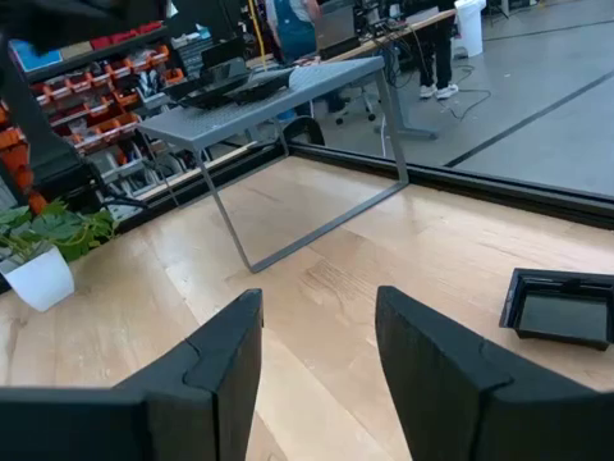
Guess how far the point at <284, 302> is from the lens.
Options: 1336 millimetres | 377 millimetres | 575 millimetres | 876 millimetres
Answer: 377 millimetres
Can you tell me which is farther away, the point at <161, 228> or the point at <560, 146>?
Options: the point at <560, 146> | the point at <161, 228>
Answer: the point at <560, 146>
The point at <177, 281> or the point at <582, 233>: which one is nearer the camera?
Options: the point at <177, 281> | the point at <582, 233>
Answer: the point at <582, 233>
Camera distance of the point at <189, 279>?
Options: 656 millimetres | 466 millimetres
Answer: 466 millimetres
distance from the point at <344, 40> to the point at <177, 281>?
Options: 3922 millimetres | 2298 millimetres
Answer: 2298 millimetres
How much distance separates the camera from the point at <344, 40>?
Options: 2422 millimetres | 1645 millimetres
Answer: 2422 millimetres
